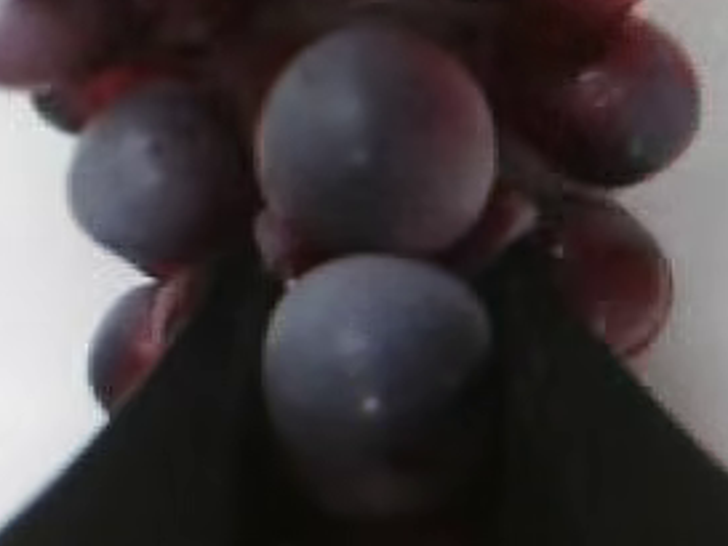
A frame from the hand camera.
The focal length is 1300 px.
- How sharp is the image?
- Soft and somewhat blurry
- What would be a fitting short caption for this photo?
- Gripper at a bunch of grapes
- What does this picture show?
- A close-up of dark purple and reddish grapes in a bunch, with the black fingers of a gripper around one of them against a pale background.
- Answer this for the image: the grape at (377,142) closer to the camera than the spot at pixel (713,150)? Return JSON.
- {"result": true}
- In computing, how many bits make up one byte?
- Eight bits
